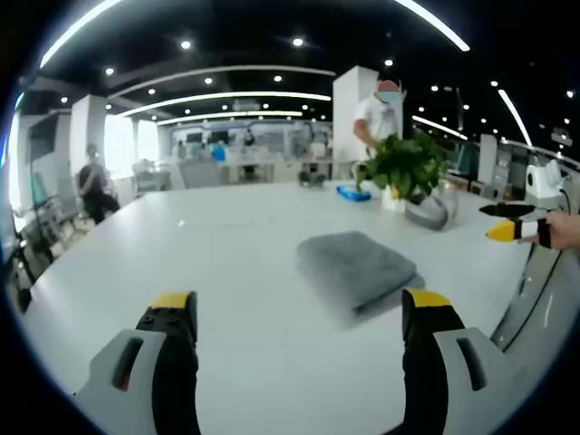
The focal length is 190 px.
Which object has the greater depth, the surface at <344, 324> or the surface at <227, 355>?
[A] the surface at <344, 324>
[B] the surface at <227, 355>
-> A
At what distance from the camera does the surface at <132, 236> appear?
[A] 295 millimeters
[B] 449 millimeters
[C] 683 millimeters
[D] 194 millimeters
-> B
The surface at <178, 66> or the surface at <330, 59>: which one is nearer the camera?
[A] the surface at <330, 59>
[B] the surface at <178, 66>
-> B
Using depth, how far is the surface at <344, 324> from the surface at <330, 59>?
[A] 6196 millimeters
[B] 4367 millimeters
-> B
depth from camera for the surface at <343, 140>
[A] 584 millimeters
[B] 1081 millimeters
[C] 2001 millimeters
[D] 3702 millimeters
-> D
